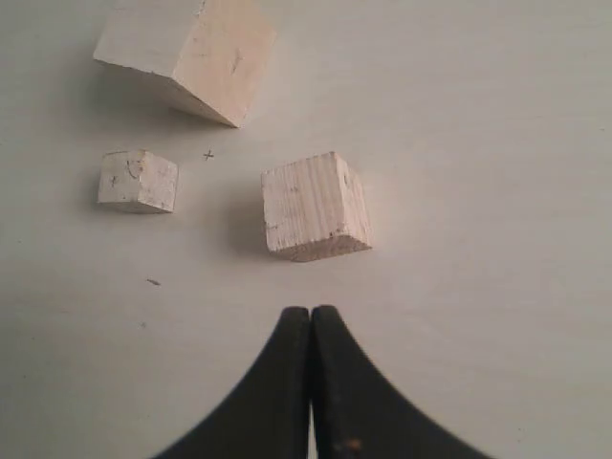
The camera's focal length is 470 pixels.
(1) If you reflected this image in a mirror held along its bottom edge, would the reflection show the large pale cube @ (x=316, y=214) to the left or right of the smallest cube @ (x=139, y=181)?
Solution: right
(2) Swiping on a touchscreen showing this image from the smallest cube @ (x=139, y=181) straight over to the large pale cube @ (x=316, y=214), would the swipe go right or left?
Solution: right
